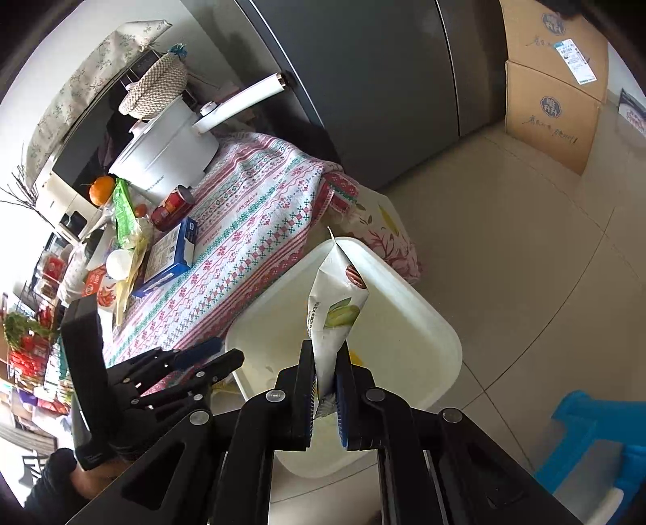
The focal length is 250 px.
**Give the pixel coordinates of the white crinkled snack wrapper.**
(337,307)

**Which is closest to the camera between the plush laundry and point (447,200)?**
Plush laundry not visible.

